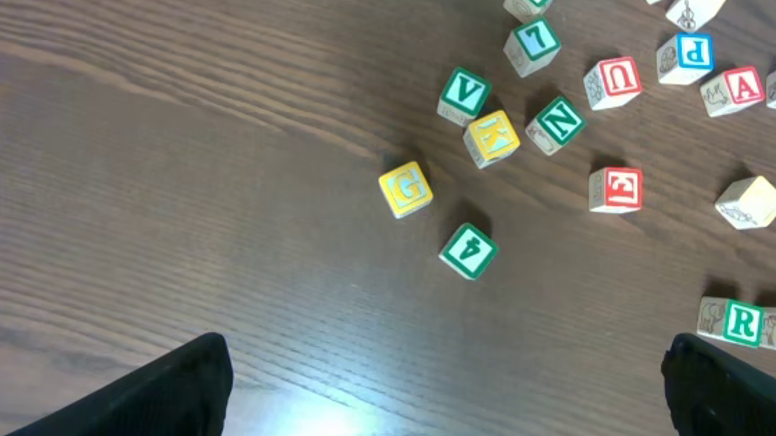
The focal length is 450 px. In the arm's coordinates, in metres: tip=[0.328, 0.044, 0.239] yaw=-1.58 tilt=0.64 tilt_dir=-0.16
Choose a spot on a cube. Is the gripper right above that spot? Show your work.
Cube: at (750, 205)
Spot straight below the gripper: (403, 303)
Offset right in the image ≈ 0.262 m
Offset up in the image ≈ 0.076 m
Image right, in the arm's axes = (cos(yaw), sin(yaw)) = (cos(-1.58), sin(-1.58)) = (-0.009, -1.000)
Image up, in the arm's axes = (-sin(yaw), cos(yaw)) = (1.000, -0.009)
Move = offset right × image right + offset up × image up = 0.262 × (-0.009, -1.000) + 0.076 × (1.000, -0.009) = (0.074, -0.263) m
New position = tip + move = (0.328, 0.044) + (0.074, -0.263) = (0.402, -0.219) m
Distance to move = √(0.074² + (-0.263)²) = 0.273 m
Lined up (within 0.02 m)? 0.273 ≥ 0.02, so no
